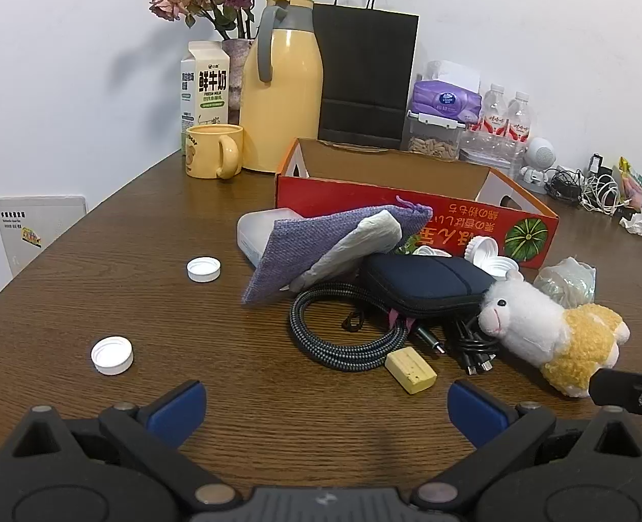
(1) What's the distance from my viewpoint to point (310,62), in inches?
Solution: Roughly 22.4 in.
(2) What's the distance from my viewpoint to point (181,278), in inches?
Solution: Roughly 13.1 in.
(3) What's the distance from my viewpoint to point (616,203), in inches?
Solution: Roughly 30.3 in.
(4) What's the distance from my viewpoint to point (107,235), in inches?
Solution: Roughly 15.7 in.
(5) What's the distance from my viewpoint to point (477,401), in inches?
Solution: Roughly 4.4 in.
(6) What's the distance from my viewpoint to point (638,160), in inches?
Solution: Roughly 31.6 in.
